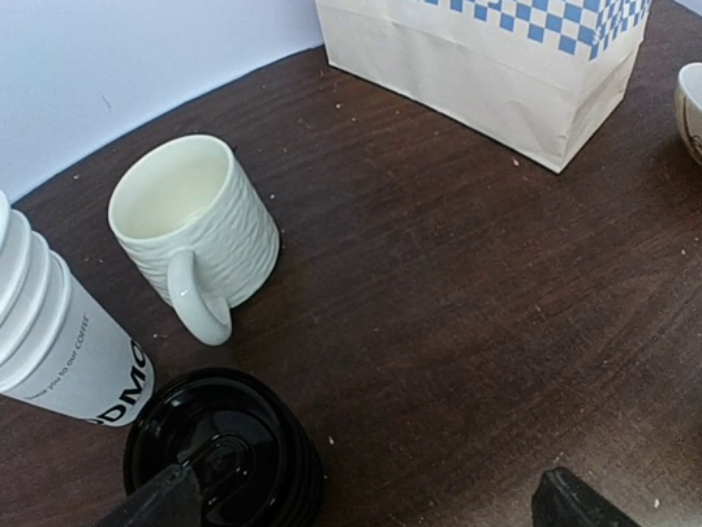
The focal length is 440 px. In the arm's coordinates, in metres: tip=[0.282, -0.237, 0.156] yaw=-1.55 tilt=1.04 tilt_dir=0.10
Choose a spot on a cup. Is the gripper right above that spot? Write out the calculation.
Cup: pixel (176, 211)
Where the gripper would land: (400, 520)
Error right in the image ≈ -0.155 m
Error up in the image ≈ 0.195 m
Image right, in the arm's axes = (cos(yaw), sin(yaw)) = (cos(-1.55), sin(-1.55)) = (0.021, -1.000)
Image up, in the arm's axes = (-sin(yaw), cos(yaw)) = (1.000, 0.021)
Move = error right * image right + error up * image up = -0.155 * (0.021, -1.000) + 0.195 * (1.000, 0.021) = (0.192, 0.159) m
Goal = tip + move = (0.282, -0.237) + (0.192, 0.159) = (0.474, -0.078) m
Length of the move = sqrt(0.192^2 + 0.159^2) = 0.249 m
Lined up (within 0.02 m)? 0.249 >= 0.02, so no
